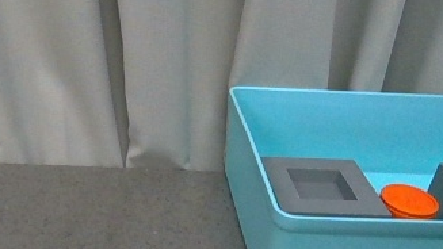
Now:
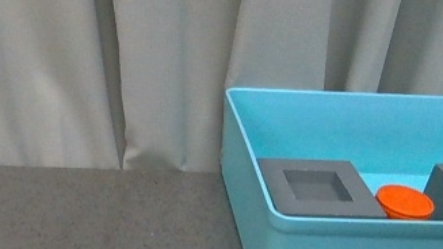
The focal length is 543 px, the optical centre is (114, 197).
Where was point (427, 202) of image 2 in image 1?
[431, 201]
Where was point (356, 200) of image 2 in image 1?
[361, 199]
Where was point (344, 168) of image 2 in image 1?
[348, 167]
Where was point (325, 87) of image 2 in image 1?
[329, 86]
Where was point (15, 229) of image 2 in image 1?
[18, 227]
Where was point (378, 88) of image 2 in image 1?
[382, 88]
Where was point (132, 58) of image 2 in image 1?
[136, 57]
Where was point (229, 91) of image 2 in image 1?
[233, 90]
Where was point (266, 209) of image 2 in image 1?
[270, 207]
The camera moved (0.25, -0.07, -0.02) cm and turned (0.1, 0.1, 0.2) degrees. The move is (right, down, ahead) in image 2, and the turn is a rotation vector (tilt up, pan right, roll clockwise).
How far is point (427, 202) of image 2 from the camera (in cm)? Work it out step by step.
Same point in image 1: (431, 201)
Lens distortion: small
With the camera's turn undone = (431, 201) rotated by (-0.1, -0.1, -0.2) degrees = (430, 201)
Parallax in x = 430 − 427 = 3 px, too small to triangulate
Depth by eye ≈ 48.8 cm
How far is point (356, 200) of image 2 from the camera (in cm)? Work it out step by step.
Same point in image 1: (361, 199)
Lens distortion: small
With the camera's turn undone = (361, 199) rotated by (-0.1, -0.1, -0.2) degrees = (360, 199)
Parallax in x = 360 − 356 = 4 px, too small to triangulate
Depth by eye ≈ 45.1 cm
